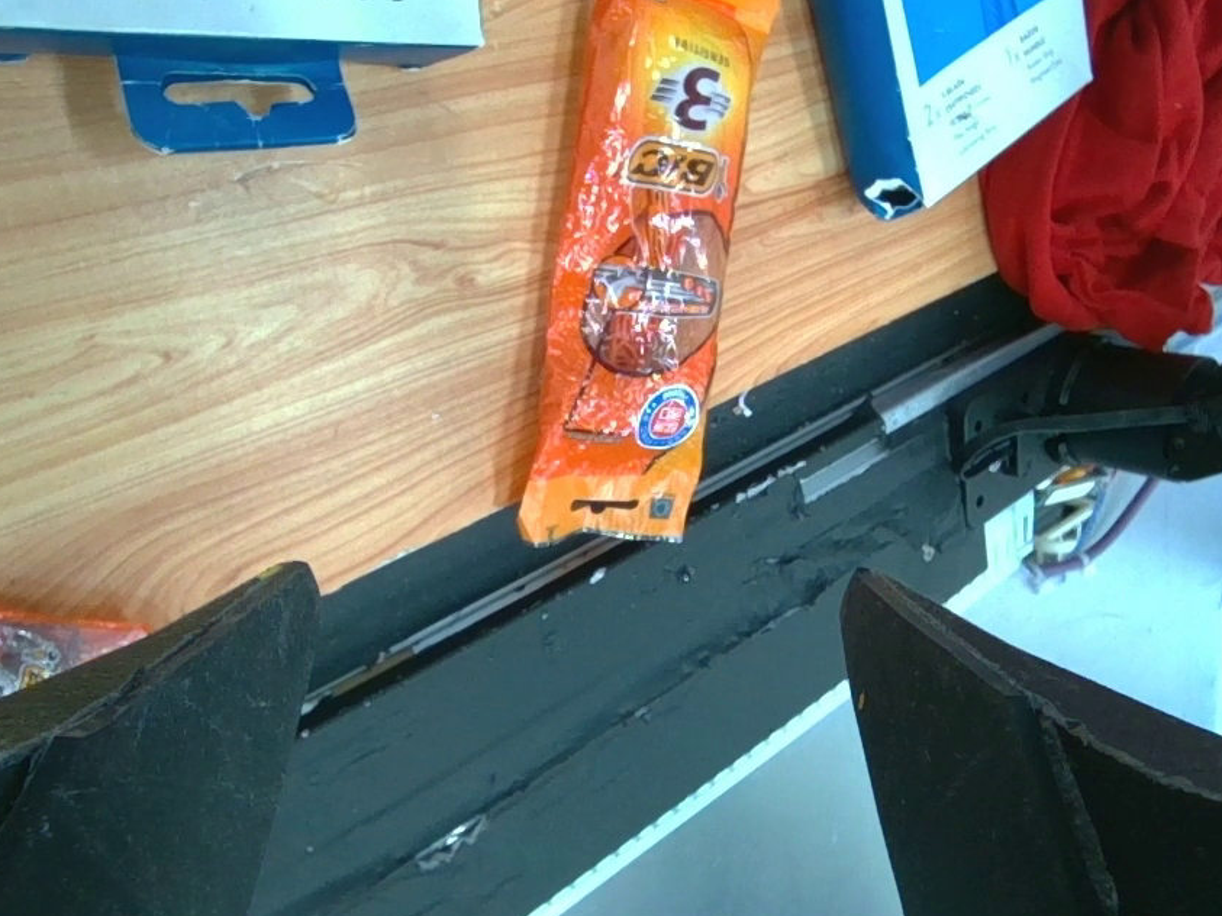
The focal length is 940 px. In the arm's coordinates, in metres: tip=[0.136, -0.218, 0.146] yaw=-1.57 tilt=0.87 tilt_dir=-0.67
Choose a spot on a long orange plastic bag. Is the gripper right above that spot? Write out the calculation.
Long orange plastic bag: at (677, 21)
Spot straight below the gripper: (282, 439)
Gap right in the image: about 0.117 m
Gap up in the image: about 0.119 m
Image right, in the arm's axes = (cos(yaw), sin(yaw)) = (cos(-1.57), sin(-1.57)) = (0.001, -1.000)
Image up, in the arm's axes = (-sin(yaw), cos(yaw)) = (1.000, 0.001)
Move = gap right * image right + gap up * image up = 0.117 * (0.001, -1.000) + 0.119 * (1.000, 0.001) = (0.119, -0.117) m
Target = tip + move = (0.136, -0.218) + (0.119, -0.117) = (0.255, -0.335) m
Length of the move = sqrt(0.119^2 + (-0.117)^2) = 0.167 m
Lined up (within 0.02 m)? 0.167 >= 0.02, so no
